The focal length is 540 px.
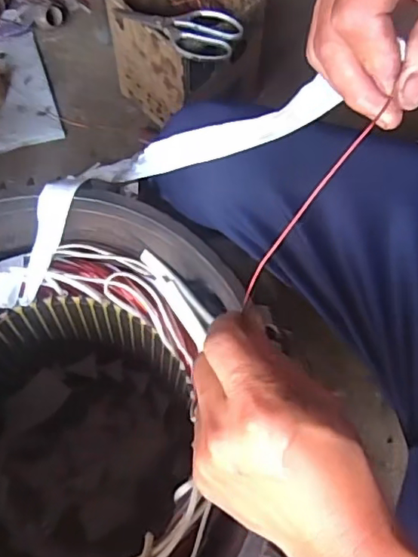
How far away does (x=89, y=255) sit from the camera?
19.93 inches

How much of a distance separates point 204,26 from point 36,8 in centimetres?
50.0

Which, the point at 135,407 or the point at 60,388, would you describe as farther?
the point at 135,407

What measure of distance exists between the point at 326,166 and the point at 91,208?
196 millimetres

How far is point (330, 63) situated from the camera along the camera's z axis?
0.255m

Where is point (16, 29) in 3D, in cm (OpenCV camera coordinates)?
(-41.0, -52.9, 107.8)

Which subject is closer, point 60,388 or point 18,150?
point 60,388

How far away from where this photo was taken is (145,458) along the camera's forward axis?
2.535ft

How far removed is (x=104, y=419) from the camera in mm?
819

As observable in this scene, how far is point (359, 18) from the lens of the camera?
0.227 m

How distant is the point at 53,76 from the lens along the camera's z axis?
1.064 m

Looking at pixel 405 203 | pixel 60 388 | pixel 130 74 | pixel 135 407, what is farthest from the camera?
pixel 130 74

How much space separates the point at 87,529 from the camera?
771 millimetres

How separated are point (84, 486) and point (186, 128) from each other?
0.561 m

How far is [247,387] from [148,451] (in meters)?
0.543

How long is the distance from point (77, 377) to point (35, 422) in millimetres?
84

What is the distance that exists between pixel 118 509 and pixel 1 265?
1.429 ft

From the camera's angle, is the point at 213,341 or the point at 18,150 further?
the point at 18,150

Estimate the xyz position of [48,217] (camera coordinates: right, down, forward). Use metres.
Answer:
(-0.139, -0.054, 0.458)

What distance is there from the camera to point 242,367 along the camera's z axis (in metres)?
0.276

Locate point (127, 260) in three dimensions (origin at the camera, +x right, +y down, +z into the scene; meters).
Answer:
(-0.078, -0.019, 0.509)

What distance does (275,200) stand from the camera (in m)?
0.413

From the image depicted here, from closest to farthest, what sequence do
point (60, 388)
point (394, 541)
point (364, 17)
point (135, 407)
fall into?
point (364, 17) → point (394, 541) → point (60, 388) → point (135, 407)
